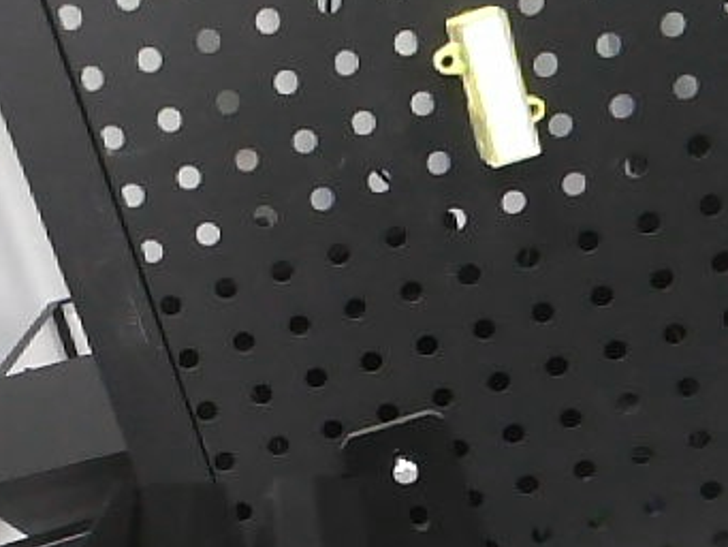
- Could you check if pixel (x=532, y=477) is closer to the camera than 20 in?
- yes
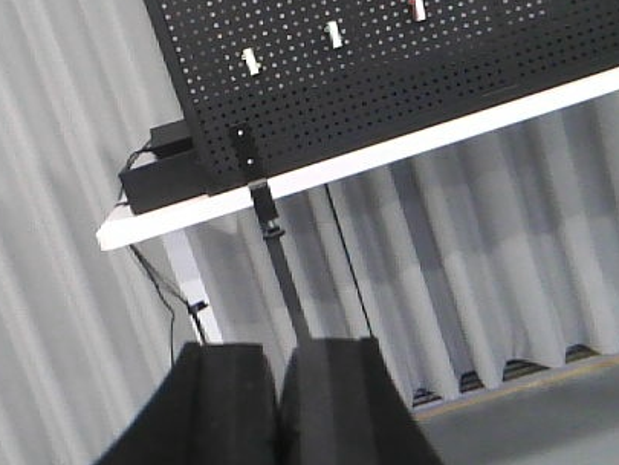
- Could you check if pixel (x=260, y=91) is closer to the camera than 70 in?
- yes
